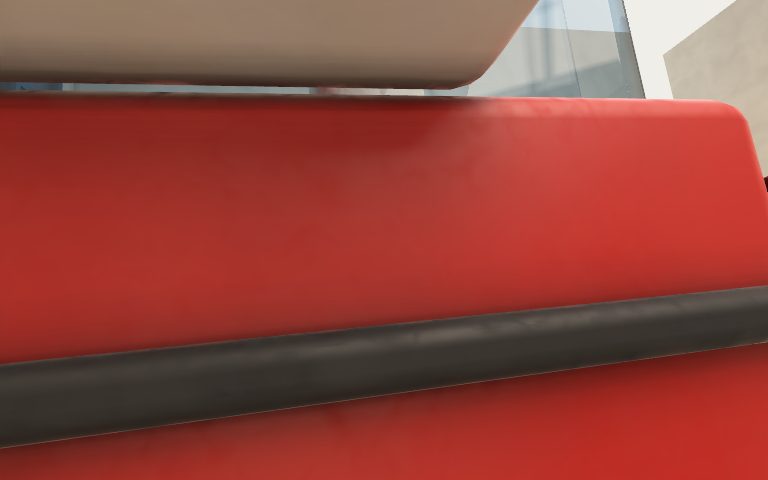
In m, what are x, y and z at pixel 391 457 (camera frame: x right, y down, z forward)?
(0.006, 0.166, 0.305)

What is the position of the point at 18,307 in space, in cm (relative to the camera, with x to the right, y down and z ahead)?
(-25.4, 4.7, 27.9)

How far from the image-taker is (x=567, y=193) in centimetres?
38.0

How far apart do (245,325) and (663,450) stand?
0.37 m

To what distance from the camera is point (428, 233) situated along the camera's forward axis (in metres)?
0.35

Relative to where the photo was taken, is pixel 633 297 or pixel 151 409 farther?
pixel 633 297

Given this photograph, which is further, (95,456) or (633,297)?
(633,297)

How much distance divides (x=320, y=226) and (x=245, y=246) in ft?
0.20

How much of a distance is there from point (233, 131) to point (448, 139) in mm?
187

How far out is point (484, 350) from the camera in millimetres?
294

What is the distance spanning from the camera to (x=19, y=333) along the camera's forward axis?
0.28 m

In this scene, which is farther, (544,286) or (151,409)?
(544,286)

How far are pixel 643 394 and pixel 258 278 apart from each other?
0.35 metres

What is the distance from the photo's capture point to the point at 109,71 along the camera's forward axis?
33.8cm

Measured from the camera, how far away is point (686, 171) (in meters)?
0.41

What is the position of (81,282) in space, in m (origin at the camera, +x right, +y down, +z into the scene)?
(-0.218, 0.031, 0.289)

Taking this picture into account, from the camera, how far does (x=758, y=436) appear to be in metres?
0.37

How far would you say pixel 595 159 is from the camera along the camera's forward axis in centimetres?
39.3

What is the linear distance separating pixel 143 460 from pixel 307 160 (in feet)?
0.82

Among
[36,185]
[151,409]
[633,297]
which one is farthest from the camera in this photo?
[633,297]

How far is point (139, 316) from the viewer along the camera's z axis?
0.29 meters

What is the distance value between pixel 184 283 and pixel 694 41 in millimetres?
7788

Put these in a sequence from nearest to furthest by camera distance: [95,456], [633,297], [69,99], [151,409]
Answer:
[151,409] < [95,456] < [69,99] < [633,297]
